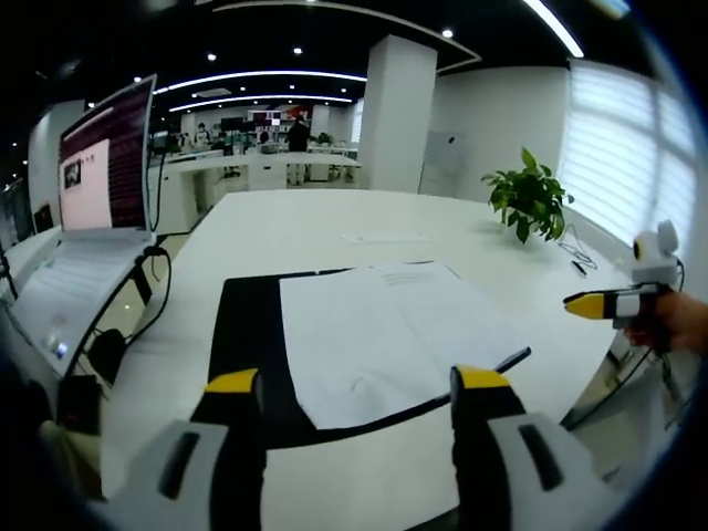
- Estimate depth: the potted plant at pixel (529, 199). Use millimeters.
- About 675 mm.
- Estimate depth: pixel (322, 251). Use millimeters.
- About 536 mm.
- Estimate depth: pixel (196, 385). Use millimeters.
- About 210 mm.
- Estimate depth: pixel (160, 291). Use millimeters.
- About 338 mm.
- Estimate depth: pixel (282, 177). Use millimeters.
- About 2146 mm.
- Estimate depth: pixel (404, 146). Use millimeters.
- About 2669 mm.
